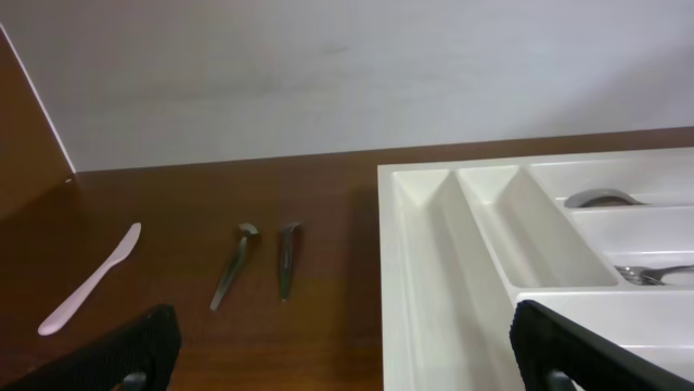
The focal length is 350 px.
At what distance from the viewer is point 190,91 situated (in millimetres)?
583

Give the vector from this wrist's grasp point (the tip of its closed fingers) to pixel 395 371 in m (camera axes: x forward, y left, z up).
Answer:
(0.104, -0.028, -0.066)

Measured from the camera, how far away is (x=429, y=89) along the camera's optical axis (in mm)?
575

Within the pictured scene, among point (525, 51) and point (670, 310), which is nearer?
point (670, 310)

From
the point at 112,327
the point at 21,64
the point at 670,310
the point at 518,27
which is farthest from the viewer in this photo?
the point at 21,64

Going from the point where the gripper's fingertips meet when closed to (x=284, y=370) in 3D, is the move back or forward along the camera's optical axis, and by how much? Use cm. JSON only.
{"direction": "forward", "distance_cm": 17.1}

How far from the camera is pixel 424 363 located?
0.262 m

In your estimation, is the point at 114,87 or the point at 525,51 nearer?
the point at 525,51

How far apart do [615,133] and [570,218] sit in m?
0.392

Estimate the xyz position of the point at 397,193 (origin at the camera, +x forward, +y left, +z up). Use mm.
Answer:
(420, -58, 3)

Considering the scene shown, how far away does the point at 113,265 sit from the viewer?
397mm

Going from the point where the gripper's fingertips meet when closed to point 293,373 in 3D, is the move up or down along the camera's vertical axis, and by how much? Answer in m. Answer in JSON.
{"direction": "down", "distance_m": 0.099}

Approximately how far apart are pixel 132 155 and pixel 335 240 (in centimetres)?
46.1

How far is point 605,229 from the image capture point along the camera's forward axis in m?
0.340

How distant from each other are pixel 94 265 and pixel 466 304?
40.7 cm

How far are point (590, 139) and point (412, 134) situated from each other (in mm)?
294

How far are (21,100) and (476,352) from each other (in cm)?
74.8

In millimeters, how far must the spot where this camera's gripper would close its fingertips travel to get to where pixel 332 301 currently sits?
236

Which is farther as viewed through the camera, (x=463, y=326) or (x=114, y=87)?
(x=114, y=87)

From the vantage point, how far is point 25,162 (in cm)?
56.4

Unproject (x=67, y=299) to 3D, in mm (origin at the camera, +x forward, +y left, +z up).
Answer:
(351, 283, -103)

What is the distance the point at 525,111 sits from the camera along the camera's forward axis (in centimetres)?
58.9

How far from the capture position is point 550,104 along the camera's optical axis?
58.3 centimetres

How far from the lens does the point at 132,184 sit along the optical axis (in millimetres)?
585

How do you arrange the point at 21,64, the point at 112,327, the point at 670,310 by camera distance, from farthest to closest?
the point at 21,64, the point at 112,327, the point at 670,310

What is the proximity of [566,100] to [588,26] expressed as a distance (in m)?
0.111

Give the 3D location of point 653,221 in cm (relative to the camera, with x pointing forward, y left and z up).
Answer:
(33.4, -29.3, -2.4)
